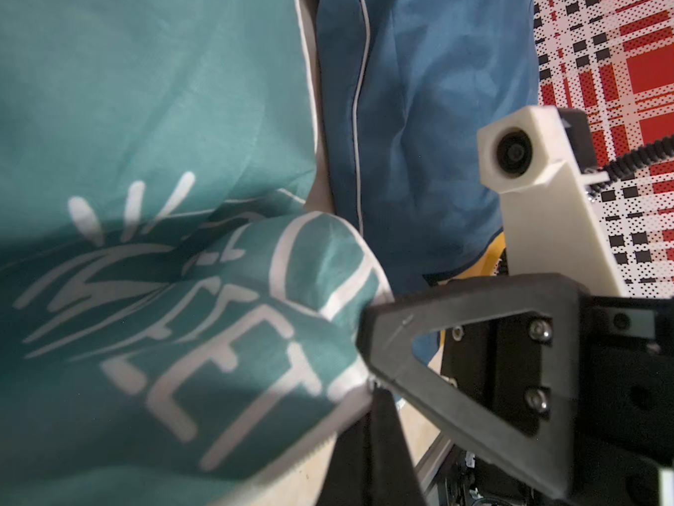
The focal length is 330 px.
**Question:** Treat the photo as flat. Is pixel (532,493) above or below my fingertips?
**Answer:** In the photo, pixel (532,493) is below the fingertips.

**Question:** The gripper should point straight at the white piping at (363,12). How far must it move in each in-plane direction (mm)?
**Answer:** The planar move that aligns the end effector with the white piping at (363,12) is 0 millimetres right and 104 millimetres up.

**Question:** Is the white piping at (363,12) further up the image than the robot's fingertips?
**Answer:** Yes.

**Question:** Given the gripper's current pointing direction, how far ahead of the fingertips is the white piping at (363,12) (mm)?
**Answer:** Measured along the approach axis, the fingertips are short of the white piping at (363,12) by 212 millimetres.

